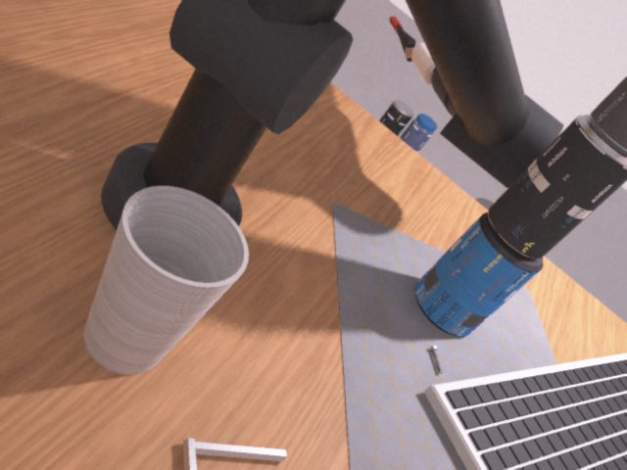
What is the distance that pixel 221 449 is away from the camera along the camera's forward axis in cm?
41.5

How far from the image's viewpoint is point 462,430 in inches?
21.09

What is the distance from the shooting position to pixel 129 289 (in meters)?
0.37

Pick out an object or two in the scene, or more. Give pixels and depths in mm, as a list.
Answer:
- cup (151, 296): 363 mm
- can (557, 190): 544 mm
- hex key (227, 451): 417 mm

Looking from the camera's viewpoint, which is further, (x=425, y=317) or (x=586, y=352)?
(x=586, y=352)

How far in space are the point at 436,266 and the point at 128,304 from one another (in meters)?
0.35

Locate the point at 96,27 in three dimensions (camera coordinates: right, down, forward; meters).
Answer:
(-0.230, -0.219, 0.691)

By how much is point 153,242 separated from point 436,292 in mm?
306

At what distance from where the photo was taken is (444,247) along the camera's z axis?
29.93 inches

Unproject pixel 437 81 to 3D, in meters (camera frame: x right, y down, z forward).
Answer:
(0.142, -0.176, 0.750)

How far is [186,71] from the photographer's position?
2.382 feet

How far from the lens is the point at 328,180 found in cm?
72.6

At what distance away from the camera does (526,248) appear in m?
0.58

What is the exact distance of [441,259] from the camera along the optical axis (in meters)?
0.64

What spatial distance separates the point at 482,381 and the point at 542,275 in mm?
298

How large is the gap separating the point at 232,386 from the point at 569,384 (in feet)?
1.24

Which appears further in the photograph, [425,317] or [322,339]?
[425,317]

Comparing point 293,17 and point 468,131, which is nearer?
point 293,17
